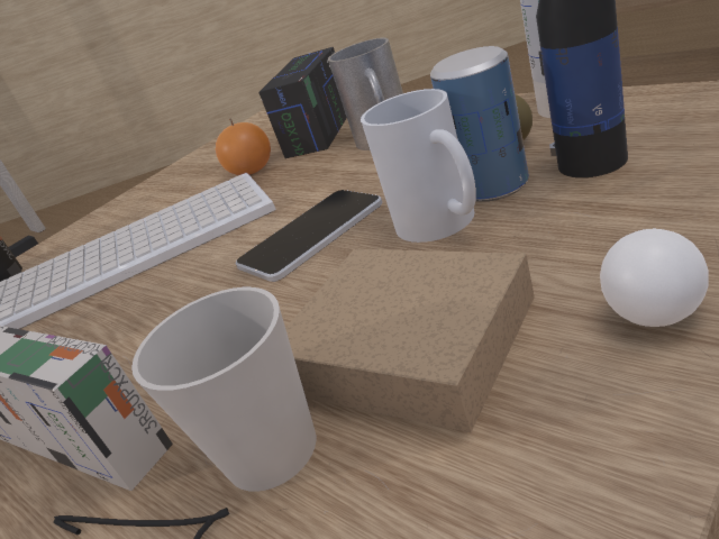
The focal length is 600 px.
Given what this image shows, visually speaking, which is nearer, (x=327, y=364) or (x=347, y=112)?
(x=327, y=364)

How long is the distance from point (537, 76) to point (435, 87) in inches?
7.70

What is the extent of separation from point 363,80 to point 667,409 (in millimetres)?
514

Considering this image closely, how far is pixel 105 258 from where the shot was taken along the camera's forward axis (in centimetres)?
67.1

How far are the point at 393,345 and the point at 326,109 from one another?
53.5 centimetres

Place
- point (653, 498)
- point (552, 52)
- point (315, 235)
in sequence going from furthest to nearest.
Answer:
point (315, 235), point (552, 52), point (653, 498)

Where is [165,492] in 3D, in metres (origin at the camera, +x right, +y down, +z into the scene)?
(-0.118, 0.136, 0.366)

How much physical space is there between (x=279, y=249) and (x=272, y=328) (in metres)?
0.277

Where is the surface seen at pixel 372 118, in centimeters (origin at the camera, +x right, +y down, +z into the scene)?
(1.1, -13.0, 51.8)

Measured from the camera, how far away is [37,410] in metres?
0.369

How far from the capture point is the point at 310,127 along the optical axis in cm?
79.0

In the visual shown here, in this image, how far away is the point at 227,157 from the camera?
0.777 metres

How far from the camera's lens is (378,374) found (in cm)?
34.2

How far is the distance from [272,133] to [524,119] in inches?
18.51

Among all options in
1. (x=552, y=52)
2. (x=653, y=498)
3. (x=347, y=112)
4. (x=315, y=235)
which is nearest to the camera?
(x=653, y=498)

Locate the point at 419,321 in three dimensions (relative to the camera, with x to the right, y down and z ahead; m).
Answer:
(0.037, 0.032, 0.367)

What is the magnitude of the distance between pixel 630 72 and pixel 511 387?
184.1 cm

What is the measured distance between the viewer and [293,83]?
2.495ft

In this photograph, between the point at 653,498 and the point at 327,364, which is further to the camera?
the point at 327,364

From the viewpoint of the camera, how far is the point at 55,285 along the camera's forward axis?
2.131ft

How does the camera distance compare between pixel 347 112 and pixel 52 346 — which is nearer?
pixel 52 346

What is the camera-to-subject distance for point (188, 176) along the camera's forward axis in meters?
0.893

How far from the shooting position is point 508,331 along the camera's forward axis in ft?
1.224
